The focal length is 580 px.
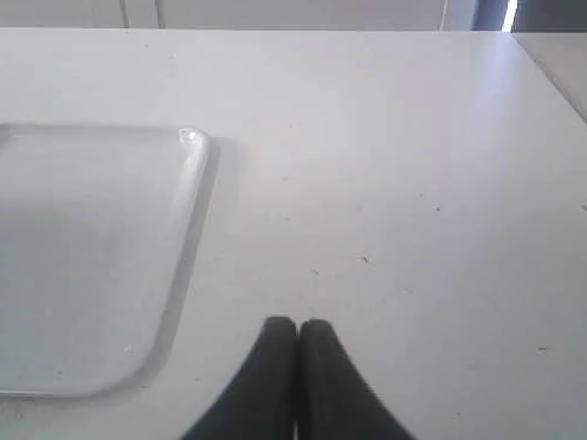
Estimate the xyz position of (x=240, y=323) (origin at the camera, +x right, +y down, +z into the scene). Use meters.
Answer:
(-0.029, 0.058, 0.328)

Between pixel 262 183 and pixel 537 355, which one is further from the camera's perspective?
pixel 262 183

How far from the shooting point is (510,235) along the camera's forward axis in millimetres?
388

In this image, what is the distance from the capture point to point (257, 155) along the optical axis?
1.539ft

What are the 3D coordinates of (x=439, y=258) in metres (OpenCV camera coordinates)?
(0.093, 0.024, 0.370)

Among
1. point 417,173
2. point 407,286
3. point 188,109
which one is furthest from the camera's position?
point 188,109

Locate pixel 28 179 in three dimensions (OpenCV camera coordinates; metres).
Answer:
(-0.199, -0.031, 0.442)

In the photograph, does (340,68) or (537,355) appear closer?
(537,355)

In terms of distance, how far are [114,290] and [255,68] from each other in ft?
1.089

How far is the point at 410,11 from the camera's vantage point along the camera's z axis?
79.2 cm

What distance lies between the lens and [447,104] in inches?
21.28

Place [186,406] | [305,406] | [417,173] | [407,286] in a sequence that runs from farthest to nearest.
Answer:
[417,173] → [407,286] → [186,406] → [305,406]

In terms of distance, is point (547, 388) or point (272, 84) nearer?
point (547, 388)

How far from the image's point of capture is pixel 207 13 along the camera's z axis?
2.624 ft

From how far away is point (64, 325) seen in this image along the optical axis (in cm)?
32.8

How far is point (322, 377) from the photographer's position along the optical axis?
0.091 metres

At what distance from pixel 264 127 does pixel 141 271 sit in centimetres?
19.5

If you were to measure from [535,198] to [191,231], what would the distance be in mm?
247

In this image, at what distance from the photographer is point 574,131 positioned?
499 millimetres

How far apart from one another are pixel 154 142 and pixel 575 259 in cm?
32.9

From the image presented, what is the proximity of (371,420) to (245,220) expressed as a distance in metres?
0.327

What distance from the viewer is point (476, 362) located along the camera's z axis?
306mm

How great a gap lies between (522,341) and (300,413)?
0.256 m
